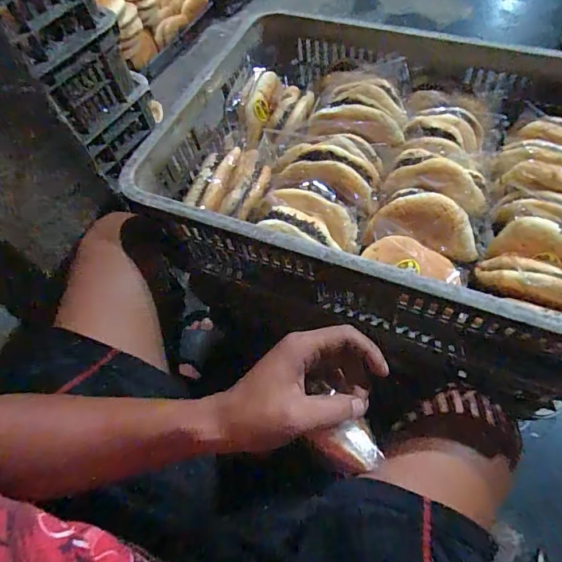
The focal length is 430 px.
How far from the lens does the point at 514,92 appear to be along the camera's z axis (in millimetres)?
578

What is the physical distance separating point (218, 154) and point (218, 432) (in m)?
0.41

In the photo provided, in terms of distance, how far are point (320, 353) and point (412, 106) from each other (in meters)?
0.47

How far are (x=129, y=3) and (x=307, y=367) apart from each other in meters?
1.65

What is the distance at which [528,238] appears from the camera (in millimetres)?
492

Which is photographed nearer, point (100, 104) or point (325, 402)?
point (325, 402)

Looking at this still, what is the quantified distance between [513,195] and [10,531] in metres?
0.58

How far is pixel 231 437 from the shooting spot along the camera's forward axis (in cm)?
34.1

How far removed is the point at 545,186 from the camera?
49.8 cm

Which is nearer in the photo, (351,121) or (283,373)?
(283,373)

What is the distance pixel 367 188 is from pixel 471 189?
0.448 ft

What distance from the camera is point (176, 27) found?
1574 mm

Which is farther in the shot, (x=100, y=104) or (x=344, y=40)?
(x=100, y=104)

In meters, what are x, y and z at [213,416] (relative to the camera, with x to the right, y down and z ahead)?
(-0.049, 0.099, 0.344)

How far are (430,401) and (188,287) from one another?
0.37 metres

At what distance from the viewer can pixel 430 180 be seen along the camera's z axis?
54.0cm

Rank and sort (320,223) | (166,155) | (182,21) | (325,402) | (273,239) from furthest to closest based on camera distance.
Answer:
(182,21)
(166,155)
(320,223)
(273,239)
(325,402)

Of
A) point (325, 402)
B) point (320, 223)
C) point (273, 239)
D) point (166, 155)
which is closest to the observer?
point (325, 402)

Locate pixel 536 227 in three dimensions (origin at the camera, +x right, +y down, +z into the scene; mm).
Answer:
(304, -64, 480)

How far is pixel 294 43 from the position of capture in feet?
2.12

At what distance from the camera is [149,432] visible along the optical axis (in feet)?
1.18

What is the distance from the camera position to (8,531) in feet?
0.94

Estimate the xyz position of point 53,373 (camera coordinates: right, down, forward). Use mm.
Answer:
(-242, 94, 496)
